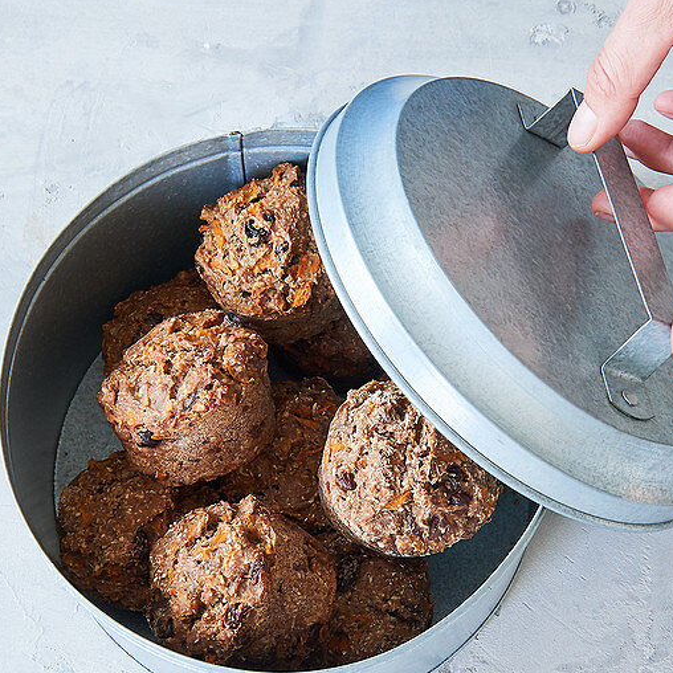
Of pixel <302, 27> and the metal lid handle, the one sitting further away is pixel <302, 27>.
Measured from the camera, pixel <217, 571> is 22 inches away.
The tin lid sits 20 inches from the camera.
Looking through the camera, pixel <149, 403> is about 23 inches away.
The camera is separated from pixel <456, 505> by 22 inches.
